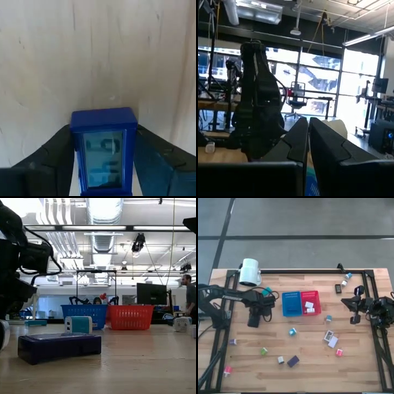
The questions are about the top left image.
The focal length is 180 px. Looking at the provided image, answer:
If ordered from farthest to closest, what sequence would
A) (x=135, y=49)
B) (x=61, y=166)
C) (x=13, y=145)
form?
(x=13, y=145) > (x=135, y=49) > (x=61, y=166)

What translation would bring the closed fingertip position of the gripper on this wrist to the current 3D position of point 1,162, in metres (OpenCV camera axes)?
(-0.069, 0.024, 0.005)

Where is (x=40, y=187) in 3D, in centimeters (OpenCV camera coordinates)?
(-1.4, 2.2, 4.2)

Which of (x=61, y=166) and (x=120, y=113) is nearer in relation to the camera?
(x=61, y=166)

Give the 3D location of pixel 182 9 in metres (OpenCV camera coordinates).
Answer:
(0.037, -0.039, 0.080)

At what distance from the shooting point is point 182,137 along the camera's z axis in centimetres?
11.2

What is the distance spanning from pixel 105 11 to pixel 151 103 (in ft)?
0.176

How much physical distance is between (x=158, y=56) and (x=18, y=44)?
0.222ft

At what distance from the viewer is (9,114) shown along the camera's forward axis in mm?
98

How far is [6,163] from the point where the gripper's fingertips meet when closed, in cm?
7.0

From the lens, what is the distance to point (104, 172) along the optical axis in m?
0.102

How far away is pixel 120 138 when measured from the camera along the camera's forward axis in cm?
9.3

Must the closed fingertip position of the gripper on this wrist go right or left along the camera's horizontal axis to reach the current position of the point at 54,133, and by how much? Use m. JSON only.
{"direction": "left", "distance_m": 0.030}

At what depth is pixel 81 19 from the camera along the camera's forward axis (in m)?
0.078

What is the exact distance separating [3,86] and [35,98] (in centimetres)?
1.8

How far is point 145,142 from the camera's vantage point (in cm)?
8.2

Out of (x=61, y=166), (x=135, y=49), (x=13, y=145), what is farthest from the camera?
(x=13, y=145)

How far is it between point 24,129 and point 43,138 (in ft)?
0.041

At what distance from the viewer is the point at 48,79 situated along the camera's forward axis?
0.295 feet

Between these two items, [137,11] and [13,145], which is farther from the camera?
[13,145]

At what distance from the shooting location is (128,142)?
9.3 centimetres

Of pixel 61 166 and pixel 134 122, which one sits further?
pixel 134 122

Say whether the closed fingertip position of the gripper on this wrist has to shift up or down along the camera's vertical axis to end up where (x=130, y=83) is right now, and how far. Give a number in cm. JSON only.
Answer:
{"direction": "up", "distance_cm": 2.8}

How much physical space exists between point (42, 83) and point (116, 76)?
39mm

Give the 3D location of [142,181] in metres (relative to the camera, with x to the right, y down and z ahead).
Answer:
(0.021, 0.040, 0.086)

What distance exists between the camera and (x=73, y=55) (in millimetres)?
85

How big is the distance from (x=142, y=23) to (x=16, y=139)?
0.096 metres
